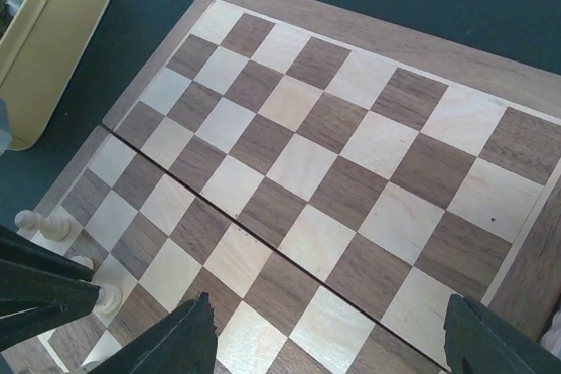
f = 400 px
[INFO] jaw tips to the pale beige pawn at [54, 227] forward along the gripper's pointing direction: 5 inches
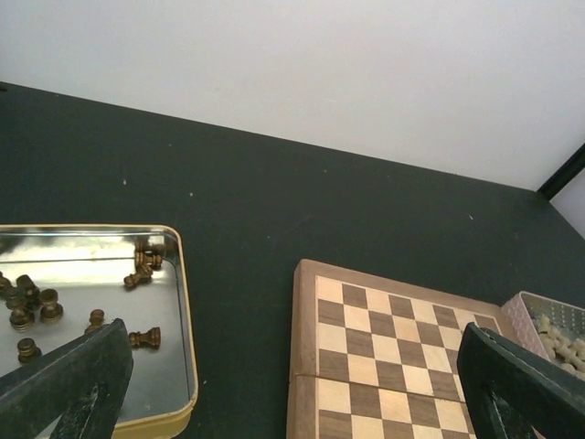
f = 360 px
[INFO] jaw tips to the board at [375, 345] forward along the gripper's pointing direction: 8 inches
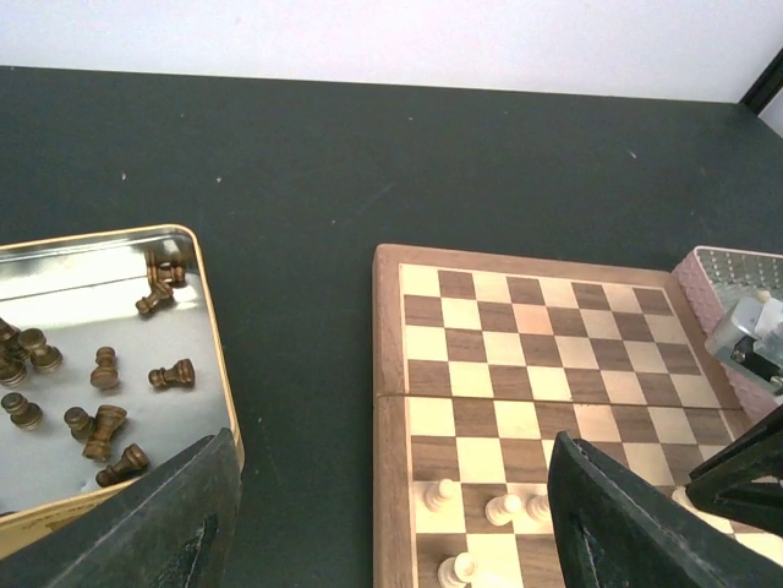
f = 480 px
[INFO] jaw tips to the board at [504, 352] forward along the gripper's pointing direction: 10 inches
